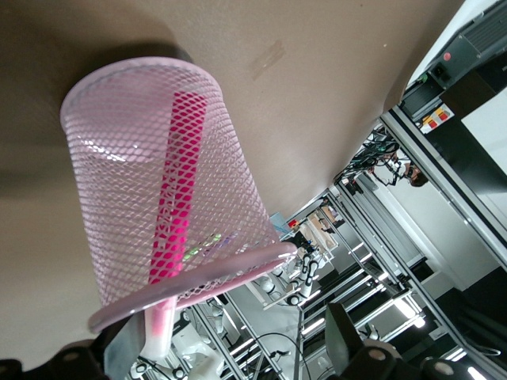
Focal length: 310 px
Query: my fingertips and the cup at (x=119, y=150): how far apart?
A: 52 millimetres B: 27 millimetres C: 100 millimetres
Result: C: 100 millimetres
Query: In this image, how far are the gripper's fingertips from the marker at (x=178, y=190)?
A: 77 millimetres B: 40 millimetres
Result: A: 77 millimetres
